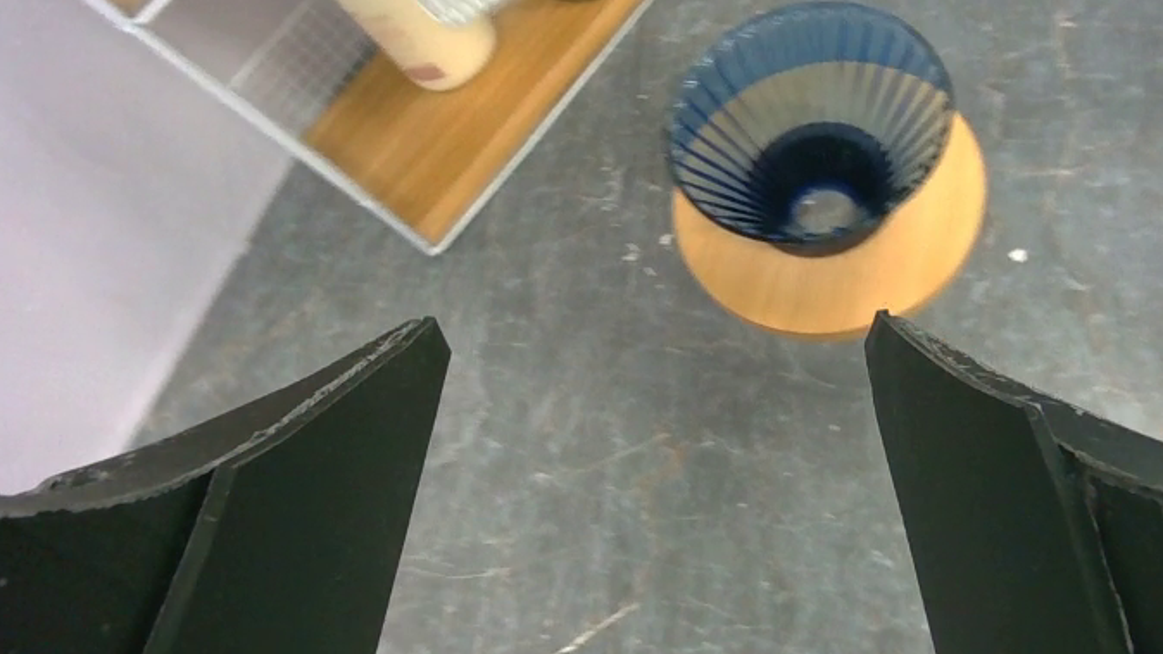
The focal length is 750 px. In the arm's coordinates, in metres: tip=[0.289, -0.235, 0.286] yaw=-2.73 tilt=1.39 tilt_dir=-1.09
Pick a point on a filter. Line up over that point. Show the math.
Filter: pixel (811, 111)
Going straight down, the gripper lands at: (857, 522)
Gap right in the image ≈ 0.022 m, after correcting for the viewing angle (in raw pixels, the point is left of the landing spot)
Gap up in the image ≈ 0.135 m
Image right, in the arm's axes = (cos(yaw), sin(yaw)) = (cos(-2.73), sin(-2.73)) = (-0.916, -0.400)
Image up, in the arm's axes = (-sin(yaw), cos(yaw)) = (0.400, -0.916)
Move = gap right * image right + gap up * image up = 0.022 * (-0.916, -0.400) + 0.135 * (0.400, -0.916) = (0.034, -0.132) m
New position = tip + move = (0.289, -0.235) + (0.034, -0.132) = (0.323, -0.367) m
Length of the move = sqrt(0.034^2 + (-0.132)^2) = 0.136 m
Lined up to begin with (within 0.02 m)? 0.136 >= 0.02, so no
